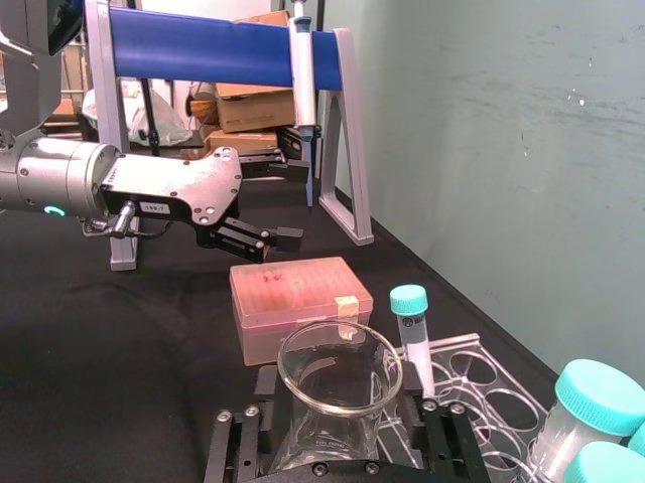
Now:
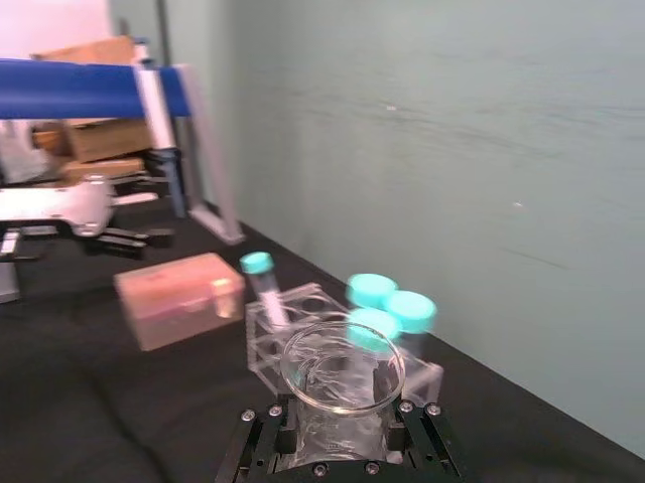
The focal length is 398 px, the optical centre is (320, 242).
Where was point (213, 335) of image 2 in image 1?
hidden
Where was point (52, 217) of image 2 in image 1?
[170, 195]
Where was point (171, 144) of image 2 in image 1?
[311, 121]
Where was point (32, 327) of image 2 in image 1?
[142, 305]
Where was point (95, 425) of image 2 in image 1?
[175, 455]
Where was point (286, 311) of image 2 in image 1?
[431, 367]
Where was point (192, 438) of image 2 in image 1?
out of view
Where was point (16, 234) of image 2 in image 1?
[130, 210]
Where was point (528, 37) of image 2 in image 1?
out of view
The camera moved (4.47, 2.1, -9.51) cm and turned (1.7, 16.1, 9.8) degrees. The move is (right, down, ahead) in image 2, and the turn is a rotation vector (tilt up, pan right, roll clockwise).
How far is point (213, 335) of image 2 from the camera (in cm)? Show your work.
Match in image 1: hidden, so can't triangulate
Depth by eye ≈ 43.3 cm
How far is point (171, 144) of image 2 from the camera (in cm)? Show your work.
Match in image 1: (311, 121)
Lens distortion: small
Without the rotation = (311, 121) rotated by (-1.7, -16.1, -9.8) degrees = (175, 141)
Parallax in x = 175 - 171 = 4 px, too small to triangulate
Depth by eye ≈ 54.7 cm
